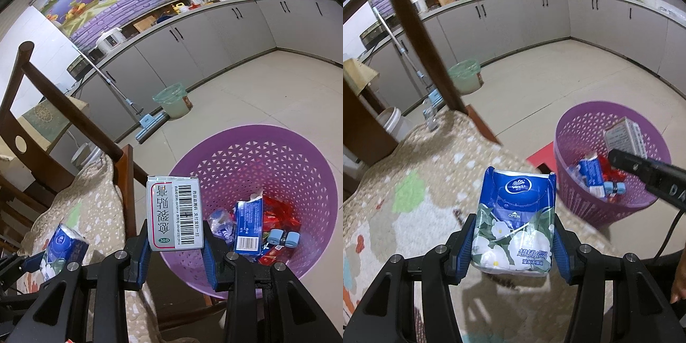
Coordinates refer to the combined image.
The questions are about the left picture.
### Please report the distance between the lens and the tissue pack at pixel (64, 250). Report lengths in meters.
Approximately 0.13 m.

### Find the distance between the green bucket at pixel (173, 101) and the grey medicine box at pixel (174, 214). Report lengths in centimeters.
Approximately 117 cm.

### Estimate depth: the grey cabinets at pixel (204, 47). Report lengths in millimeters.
Approximately 1127 mm.

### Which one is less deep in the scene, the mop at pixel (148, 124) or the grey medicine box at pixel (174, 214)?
The grey medicine box.

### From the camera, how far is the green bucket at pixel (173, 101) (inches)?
Approximately 43 in.

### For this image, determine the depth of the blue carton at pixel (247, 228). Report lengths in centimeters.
Approximately 25 cm.

